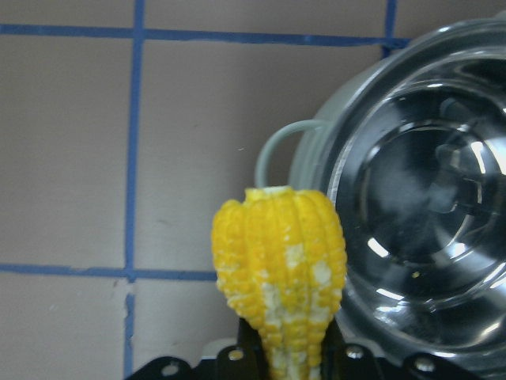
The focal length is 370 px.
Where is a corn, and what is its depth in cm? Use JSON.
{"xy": [280, 255], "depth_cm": 12.3}
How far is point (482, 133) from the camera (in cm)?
29.6
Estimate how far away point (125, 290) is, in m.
0.362
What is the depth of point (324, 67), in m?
0.341
